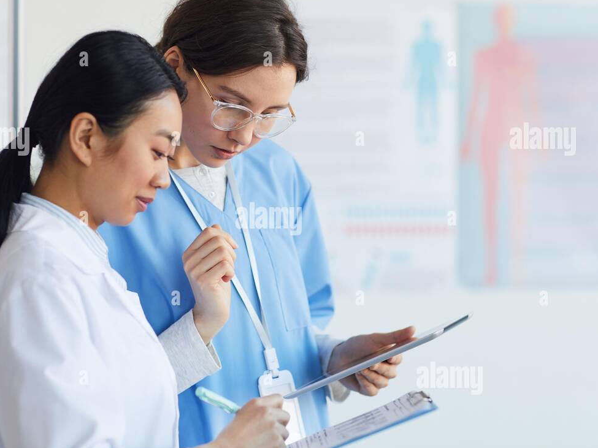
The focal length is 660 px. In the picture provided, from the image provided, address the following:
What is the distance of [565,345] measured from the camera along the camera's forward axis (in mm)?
2808

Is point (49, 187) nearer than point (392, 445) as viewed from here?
Yes

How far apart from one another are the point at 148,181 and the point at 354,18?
1955 mm

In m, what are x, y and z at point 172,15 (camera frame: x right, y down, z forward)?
(-0.26, -0.42, 1.33)

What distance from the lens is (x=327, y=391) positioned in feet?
4.87

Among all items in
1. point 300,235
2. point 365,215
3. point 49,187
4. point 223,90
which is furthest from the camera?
point 365,215

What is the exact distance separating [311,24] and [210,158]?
1.56 m

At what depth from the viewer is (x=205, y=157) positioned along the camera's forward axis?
1277 mm

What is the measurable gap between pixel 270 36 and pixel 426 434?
82.2 inches

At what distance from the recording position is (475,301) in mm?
2765

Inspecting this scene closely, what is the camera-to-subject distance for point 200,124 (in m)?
1.23

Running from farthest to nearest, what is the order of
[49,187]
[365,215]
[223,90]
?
1. [365,215]
2. [223,90]
3. [49,187]

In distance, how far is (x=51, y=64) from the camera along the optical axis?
2.41 m

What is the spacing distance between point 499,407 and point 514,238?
718 millimetres

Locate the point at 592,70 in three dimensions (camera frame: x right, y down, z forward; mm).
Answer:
(1197, -628, 2774)

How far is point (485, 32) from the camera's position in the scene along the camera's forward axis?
107 inches

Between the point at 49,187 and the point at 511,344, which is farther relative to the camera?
the point at 511,344

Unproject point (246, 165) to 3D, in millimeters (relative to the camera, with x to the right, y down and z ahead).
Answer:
(-118, -131, 1485)

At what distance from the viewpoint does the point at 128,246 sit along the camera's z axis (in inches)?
49.4

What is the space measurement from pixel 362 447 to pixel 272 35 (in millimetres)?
2006

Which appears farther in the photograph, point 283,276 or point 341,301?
point 341,301

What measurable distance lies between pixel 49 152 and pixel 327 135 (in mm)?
1852

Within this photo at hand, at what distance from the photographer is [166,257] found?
4.17ft
